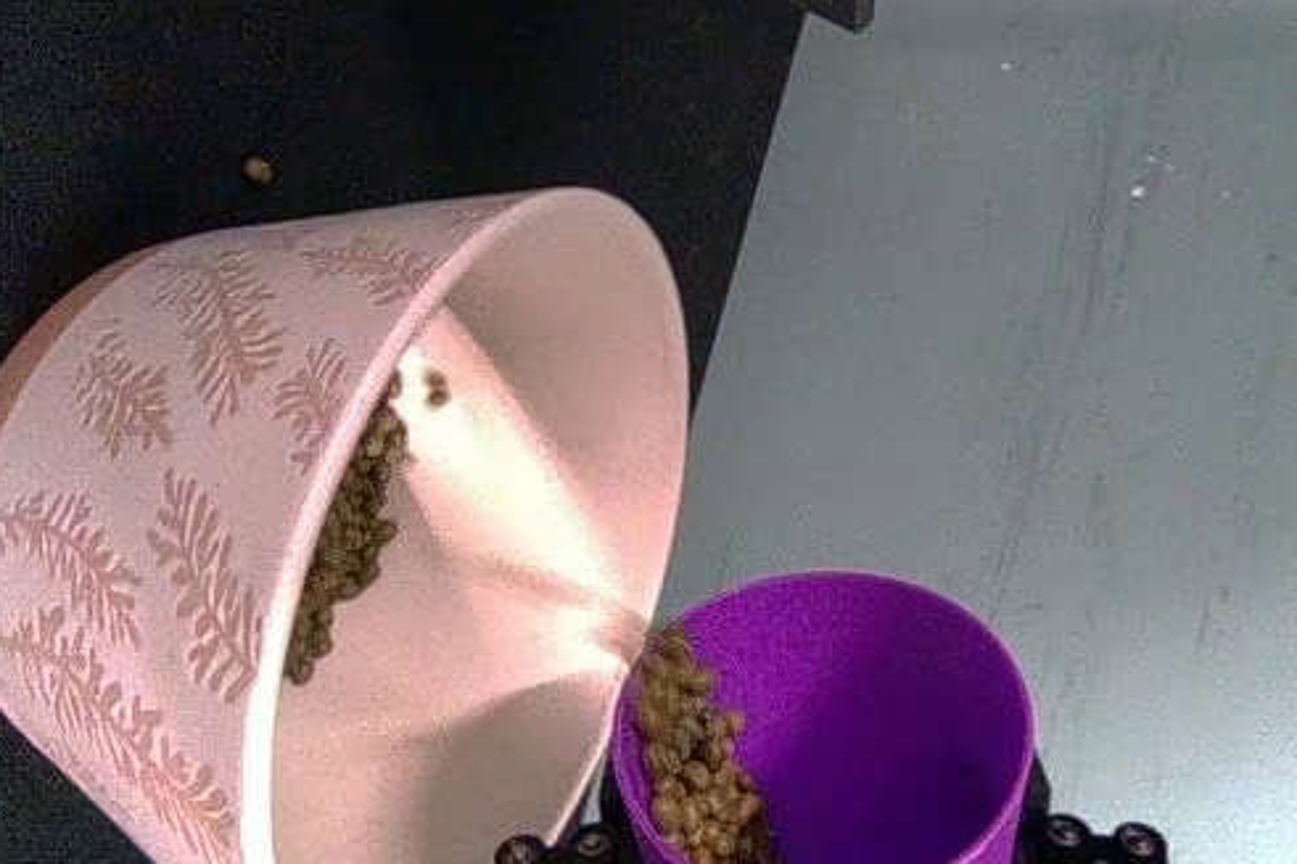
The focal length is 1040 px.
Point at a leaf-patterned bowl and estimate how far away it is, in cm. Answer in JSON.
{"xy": [157, 445], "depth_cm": 13.3}
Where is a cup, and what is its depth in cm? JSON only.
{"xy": [862, 720], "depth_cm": 16.9}
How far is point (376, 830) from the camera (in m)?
0.193
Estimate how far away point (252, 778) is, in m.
0.118
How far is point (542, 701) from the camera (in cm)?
23.0
